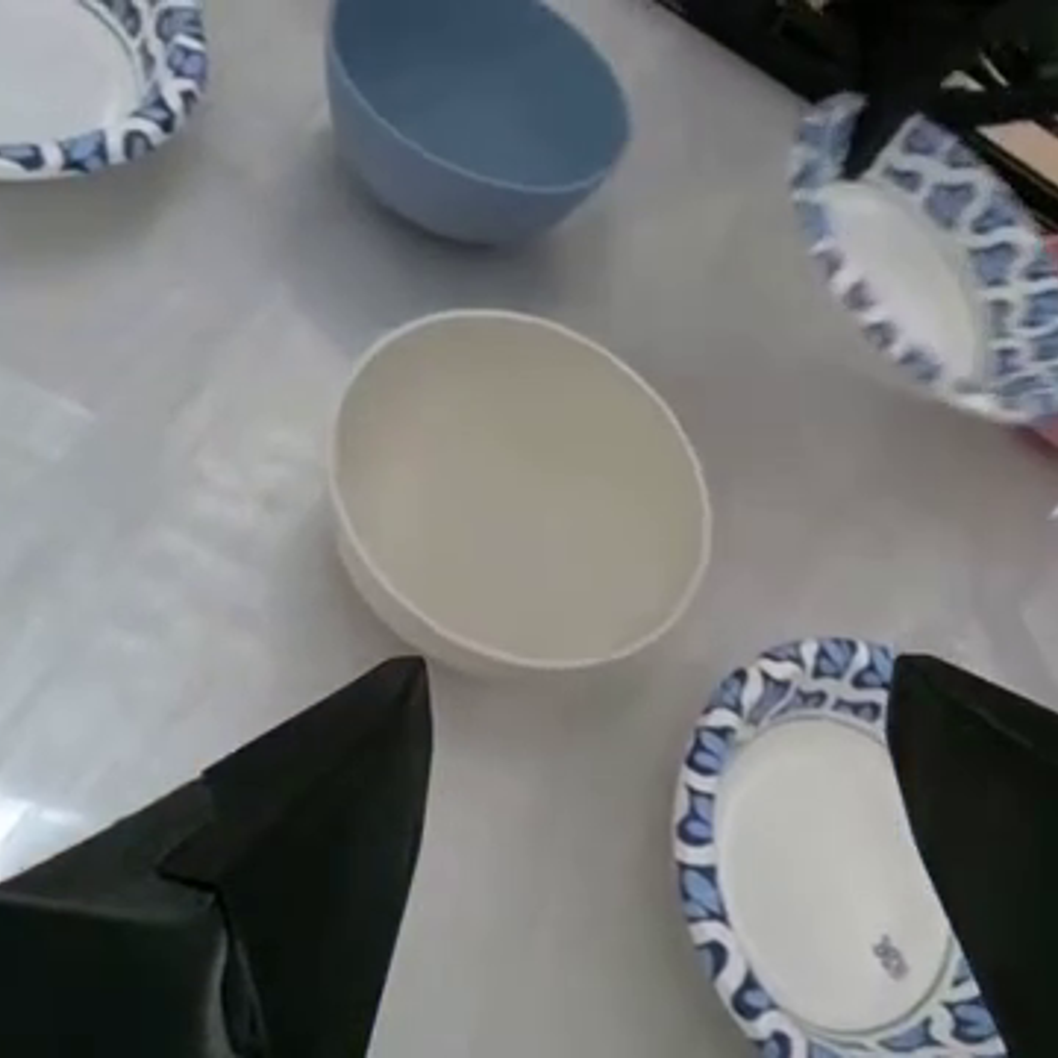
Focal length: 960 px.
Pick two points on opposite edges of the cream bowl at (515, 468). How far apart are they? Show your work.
True span ≈ 15.4 cm
Edges: (333, 493), (706, 493)
Apparent span = 706 - 333 = 373 px
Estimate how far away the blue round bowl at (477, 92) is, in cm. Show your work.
True span ≈ 15.4 cm
Edges: (333, 121), (627, 121)
Apparent span = 627 - 333 = 294 px
Distance from the camera = focal length * true span / apparent span = 960 * 15.4 / 294 = 50.3 cm
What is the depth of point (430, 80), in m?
0.520
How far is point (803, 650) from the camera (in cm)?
42.1
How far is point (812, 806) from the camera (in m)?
0.429
